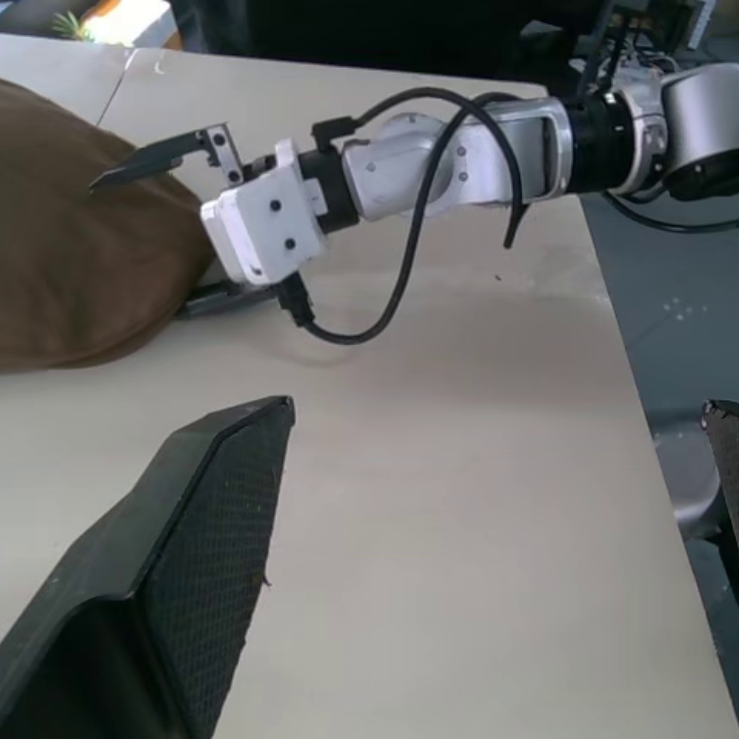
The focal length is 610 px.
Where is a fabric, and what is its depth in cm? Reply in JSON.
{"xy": [66, 276], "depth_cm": 34.3}
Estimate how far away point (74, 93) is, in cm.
54.7
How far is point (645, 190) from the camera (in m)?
0.386
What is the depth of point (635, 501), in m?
0.353
